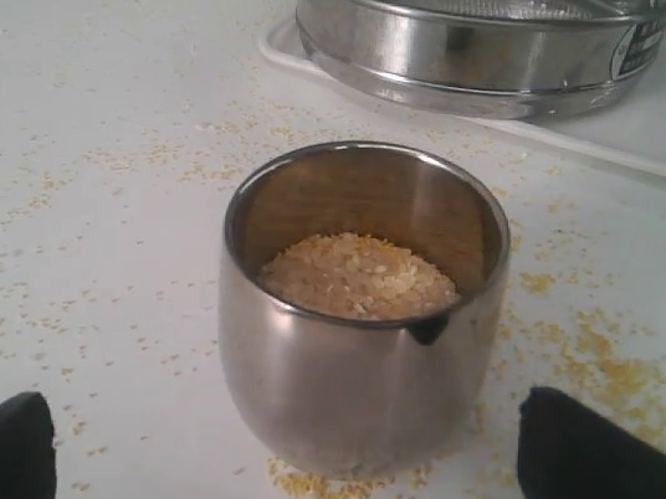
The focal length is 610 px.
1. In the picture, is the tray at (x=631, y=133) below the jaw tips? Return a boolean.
false
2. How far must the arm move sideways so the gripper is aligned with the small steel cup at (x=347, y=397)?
right: 14 millimetres
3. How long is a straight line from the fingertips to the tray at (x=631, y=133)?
~269 millimetres
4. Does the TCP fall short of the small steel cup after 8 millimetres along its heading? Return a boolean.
true
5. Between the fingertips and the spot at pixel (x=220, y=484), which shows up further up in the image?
the fingertips
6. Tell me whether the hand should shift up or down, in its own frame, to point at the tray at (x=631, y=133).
up
